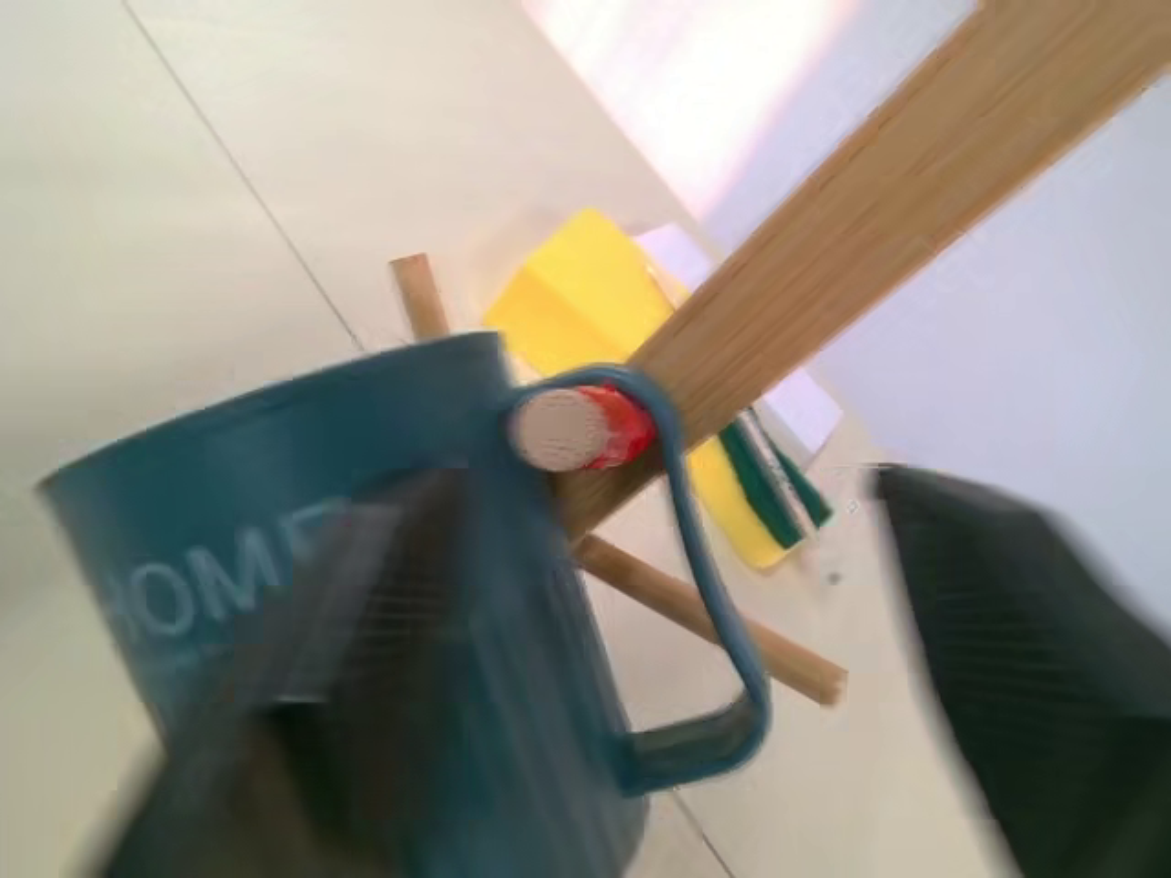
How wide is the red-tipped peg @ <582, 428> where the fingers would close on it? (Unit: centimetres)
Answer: 1.3 centimetres
